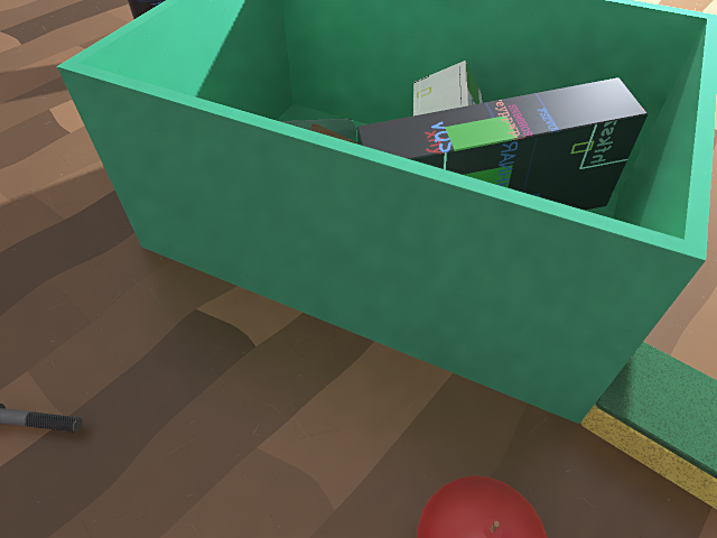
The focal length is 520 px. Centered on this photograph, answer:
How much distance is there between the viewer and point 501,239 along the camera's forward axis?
0.269 meters

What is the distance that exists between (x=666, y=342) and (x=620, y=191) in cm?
16.6

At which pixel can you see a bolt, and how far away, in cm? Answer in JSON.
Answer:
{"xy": [39, 419], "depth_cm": 34.6}

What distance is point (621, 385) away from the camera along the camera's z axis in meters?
0.336

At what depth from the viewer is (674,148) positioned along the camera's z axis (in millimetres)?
324

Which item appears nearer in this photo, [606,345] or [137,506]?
[606,345]

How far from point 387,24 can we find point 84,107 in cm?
27.6

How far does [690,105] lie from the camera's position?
323 millimetres

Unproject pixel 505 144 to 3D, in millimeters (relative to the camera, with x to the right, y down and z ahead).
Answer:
(96, -81, 339)

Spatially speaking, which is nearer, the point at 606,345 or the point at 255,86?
the point at 606,345

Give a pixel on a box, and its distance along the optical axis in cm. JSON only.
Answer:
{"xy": [527, 141], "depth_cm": 34.1}

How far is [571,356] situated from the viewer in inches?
12.22

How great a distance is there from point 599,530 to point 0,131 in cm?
67.2

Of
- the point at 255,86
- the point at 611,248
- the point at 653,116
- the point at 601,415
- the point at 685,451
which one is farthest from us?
the point at 255,86

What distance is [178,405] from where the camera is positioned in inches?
14.38

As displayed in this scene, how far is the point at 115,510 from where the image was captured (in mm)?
321

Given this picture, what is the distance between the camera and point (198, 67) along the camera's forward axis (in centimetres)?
43.9

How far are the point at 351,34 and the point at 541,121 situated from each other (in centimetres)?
24.6

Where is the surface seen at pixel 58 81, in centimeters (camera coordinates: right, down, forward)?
(-36.8, -23.0, 64.0)
